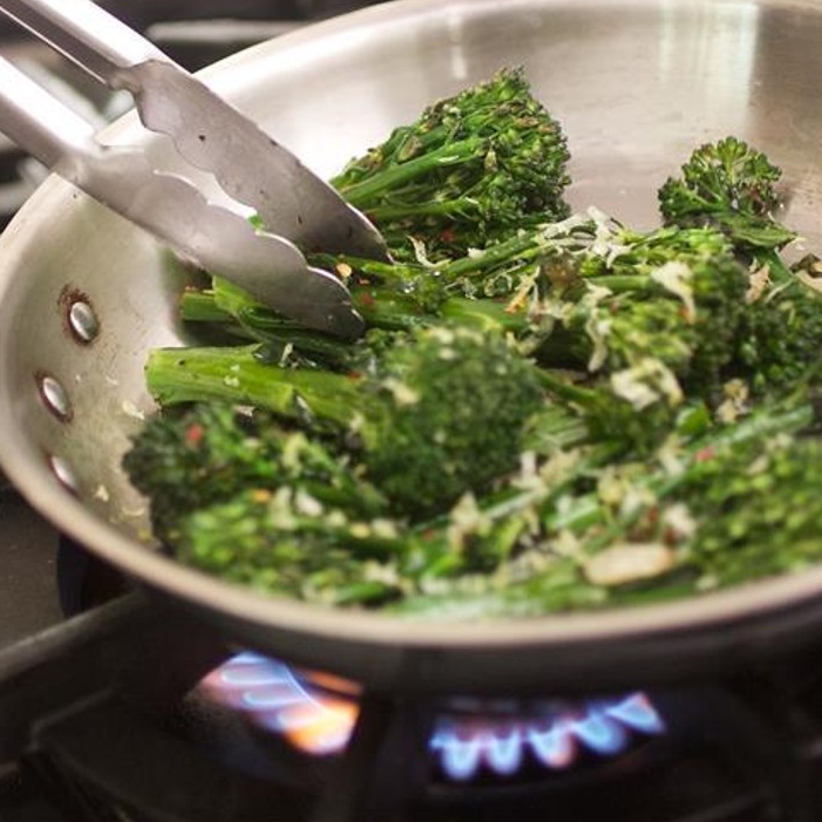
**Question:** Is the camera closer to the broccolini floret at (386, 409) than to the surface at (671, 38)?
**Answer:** yes

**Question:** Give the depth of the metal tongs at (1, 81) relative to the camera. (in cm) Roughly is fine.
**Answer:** Looks like 61 centimetres.

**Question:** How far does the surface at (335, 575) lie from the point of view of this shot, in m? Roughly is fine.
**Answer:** Depth: 0.58 metres.

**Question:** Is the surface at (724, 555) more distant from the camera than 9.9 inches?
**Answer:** yes

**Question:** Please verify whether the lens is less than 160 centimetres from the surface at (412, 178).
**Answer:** yes

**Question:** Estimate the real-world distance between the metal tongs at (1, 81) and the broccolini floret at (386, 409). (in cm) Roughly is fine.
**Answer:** My estimate is 11 centimetres.

